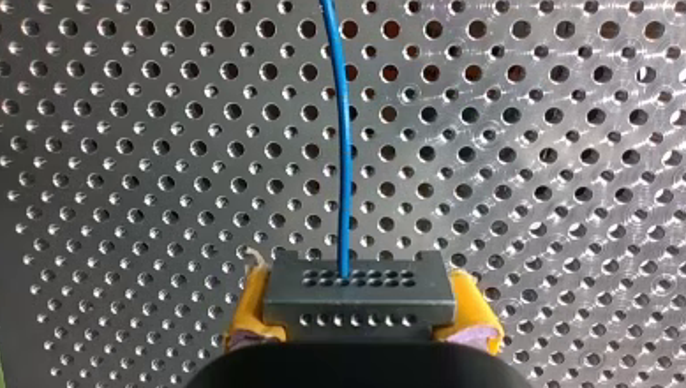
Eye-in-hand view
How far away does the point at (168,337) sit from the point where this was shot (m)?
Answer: approx. 0.327 m
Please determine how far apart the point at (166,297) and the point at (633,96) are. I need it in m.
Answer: approx. 0.276 m
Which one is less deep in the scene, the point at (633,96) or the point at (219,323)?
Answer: the point at (633,96)
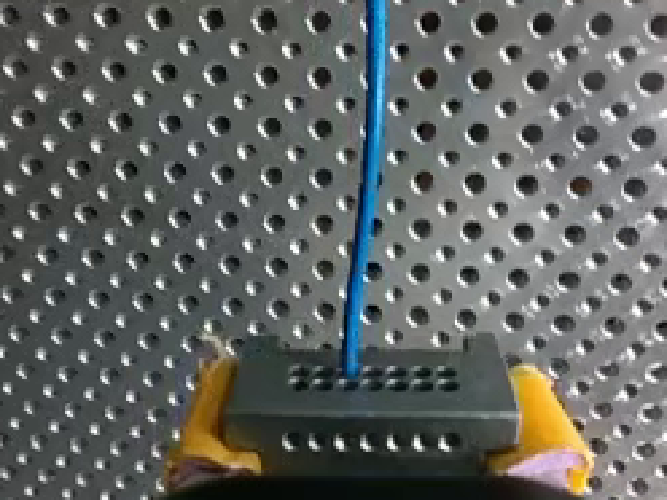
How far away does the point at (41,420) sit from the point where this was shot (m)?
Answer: approx. 0.392 m
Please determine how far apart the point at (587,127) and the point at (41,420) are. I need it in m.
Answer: approx. 0.282 m
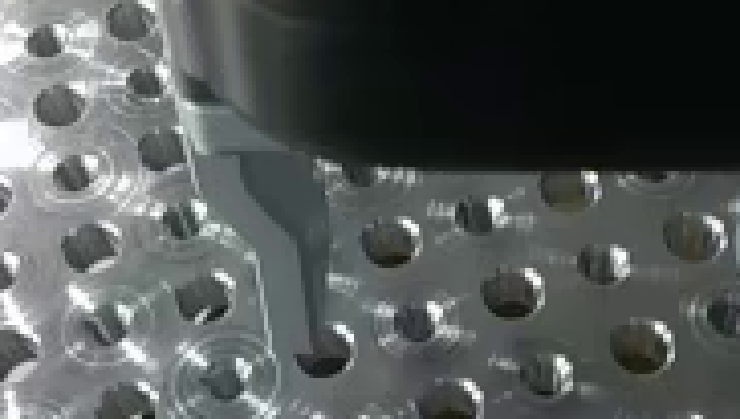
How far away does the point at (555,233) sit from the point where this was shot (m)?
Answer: approx. 0.183 m
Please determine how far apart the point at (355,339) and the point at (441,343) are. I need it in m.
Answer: approx. 0.012 m
